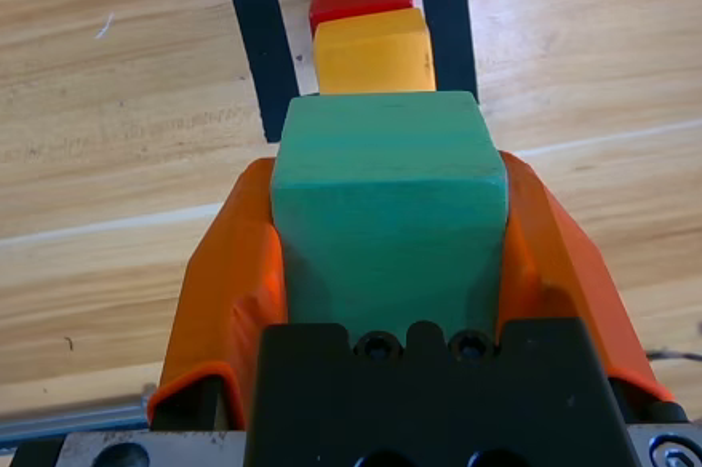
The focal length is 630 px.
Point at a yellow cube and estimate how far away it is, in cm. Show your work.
Pixel: (368, 53)
Opposite edges: (316, 61), (430, 48)
Size in pixels = sqrt((430 - 316)^2 + (61 - 48)^2) = 115 px
Physical size: about 3.8 cm
Depth = focal length * physical size / size in pixels = 630 * 3.8 / 115 = 20.8 cm
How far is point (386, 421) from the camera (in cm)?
6.8
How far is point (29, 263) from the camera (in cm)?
32.9
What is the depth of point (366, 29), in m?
0.21
